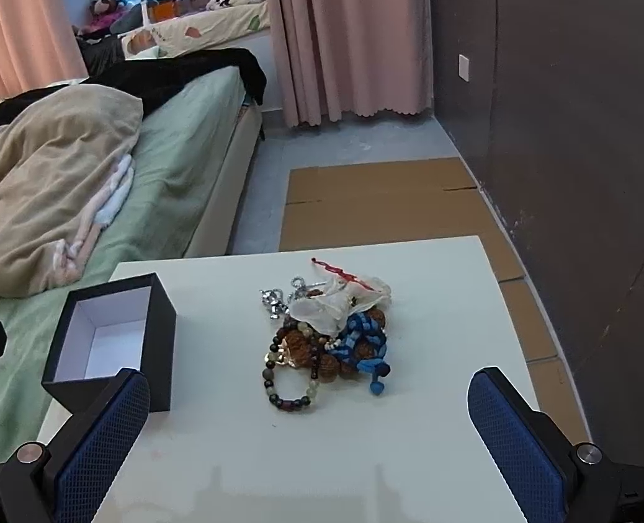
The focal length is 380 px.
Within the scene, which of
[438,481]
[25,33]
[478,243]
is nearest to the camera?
[438,481]

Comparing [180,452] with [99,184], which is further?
[99,184]

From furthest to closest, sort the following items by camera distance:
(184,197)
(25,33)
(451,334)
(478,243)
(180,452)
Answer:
(25,33)
(184,197)
(478,243)
(451,334)
(180,452)

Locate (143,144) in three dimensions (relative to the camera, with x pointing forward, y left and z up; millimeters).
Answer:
(767, 401, 265)

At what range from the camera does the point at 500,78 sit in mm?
924

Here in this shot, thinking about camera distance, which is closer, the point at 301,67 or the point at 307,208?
the point at 307,208

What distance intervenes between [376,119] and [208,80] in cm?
93.3

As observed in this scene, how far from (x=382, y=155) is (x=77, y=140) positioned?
3.747 ft

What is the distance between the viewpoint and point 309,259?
0.409m

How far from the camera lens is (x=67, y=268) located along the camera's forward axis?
427 millimetres

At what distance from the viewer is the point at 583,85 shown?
0.555 m

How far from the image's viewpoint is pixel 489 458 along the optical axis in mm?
228

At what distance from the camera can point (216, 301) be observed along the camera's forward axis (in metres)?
0.379

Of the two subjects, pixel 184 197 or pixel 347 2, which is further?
pixel 347 2

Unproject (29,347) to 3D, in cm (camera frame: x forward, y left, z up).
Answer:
(34.9, 34.7, -10.4)

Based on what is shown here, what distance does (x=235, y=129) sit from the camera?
46.92 inches

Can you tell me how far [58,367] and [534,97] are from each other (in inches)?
40.45

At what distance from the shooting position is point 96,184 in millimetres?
579

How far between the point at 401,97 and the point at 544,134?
975mm

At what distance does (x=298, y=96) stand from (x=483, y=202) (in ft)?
3.047

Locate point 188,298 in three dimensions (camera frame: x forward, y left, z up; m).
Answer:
(0.385, 0.141, -0.040)

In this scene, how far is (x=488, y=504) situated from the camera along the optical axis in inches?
8.03

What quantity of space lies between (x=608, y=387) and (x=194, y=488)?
714mm
